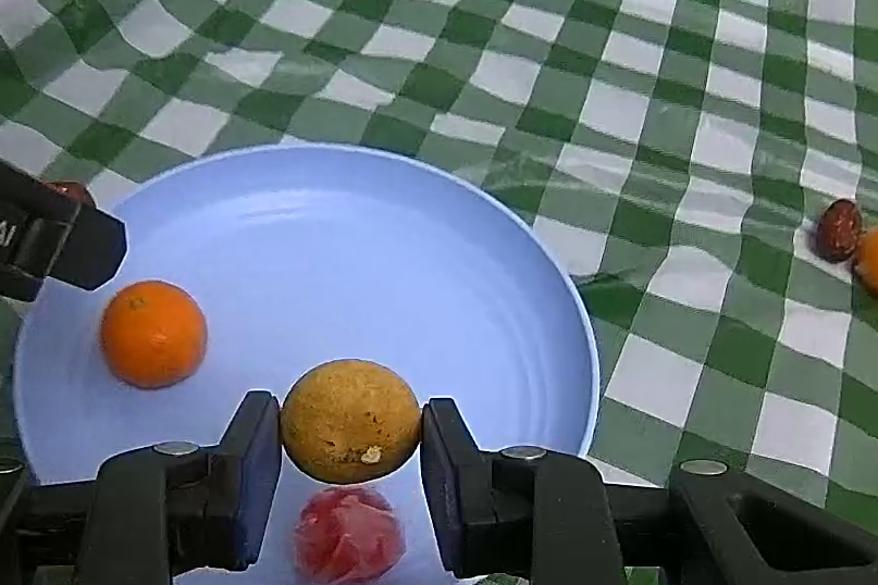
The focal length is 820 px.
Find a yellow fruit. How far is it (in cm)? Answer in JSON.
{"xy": [349, 422], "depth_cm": 13.5}
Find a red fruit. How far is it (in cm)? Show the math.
Location: (349, 536)
Edge pixels: (292, 544), (401, 530)
Apparent size = sqrt((401 - 292)^2 + (544 - 530)^2) = 110 px
Physical size: about 3.2 cm
Distance = focal length * physical size / apparent size = 820 * 3.2 / 110 = 23.9 cm
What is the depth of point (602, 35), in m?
0.453
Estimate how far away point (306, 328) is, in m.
0.299
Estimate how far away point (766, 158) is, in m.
0.384
